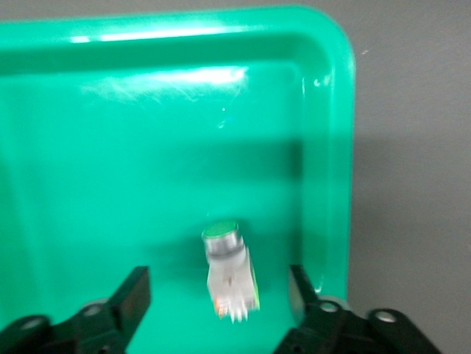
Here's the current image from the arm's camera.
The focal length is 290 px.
Splitting the image down the middle, would the left piece hold more or less of the green tray at [147, 147] than the right piece? more
In standard image coordinates, is the x value of the green tray at [147, 147] less than half the image width? yes
